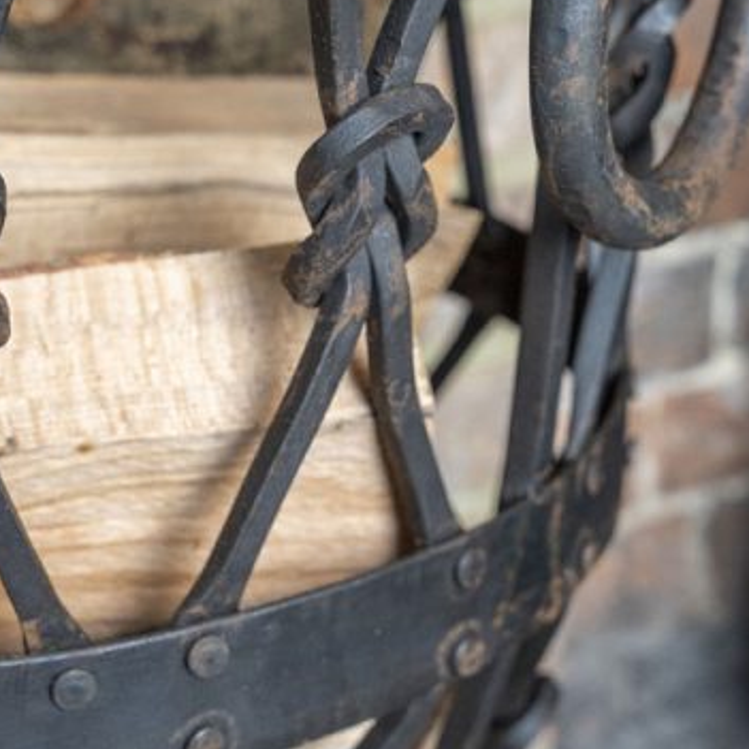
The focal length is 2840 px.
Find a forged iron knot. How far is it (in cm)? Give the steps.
Position in the image: (363, 190)
Endpoints: (295, 297), (429, 86)
Size in the image = √((429 - 295)² + (297 - 86)²) = 250 px
Physical size ≈ 5.2 cm
Distance from the camera = focal length × physical size / size in the image = 2840 × 5.2 / 250 = 59.1 cm
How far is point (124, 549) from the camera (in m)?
0.653
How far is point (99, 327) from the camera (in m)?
0.645
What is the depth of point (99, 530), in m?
0.651
